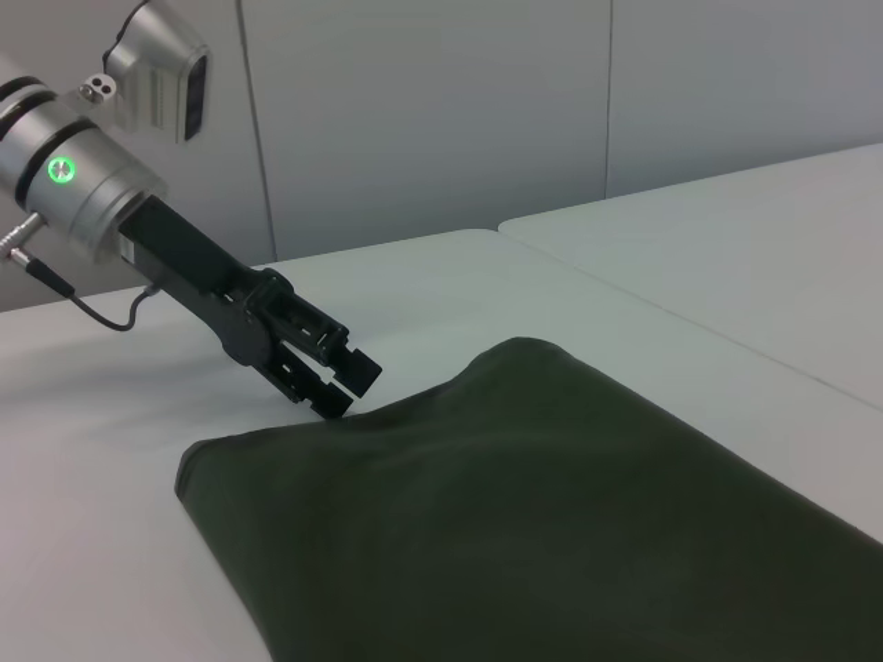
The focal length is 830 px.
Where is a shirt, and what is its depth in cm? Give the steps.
Location: (552, 512)
Edges: (180, 499), (807, 499)
Size in pixels = 807 - 180 = 627 px
True size: about 30.6 cm
Distance from the camera = focal length * true size / size in pixels = 830 * 30.6 / 627 = 40.5 cm
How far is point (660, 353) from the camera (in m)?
0.560
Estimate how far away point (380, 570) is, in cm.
36.0
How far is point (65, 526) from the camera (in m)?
0.421
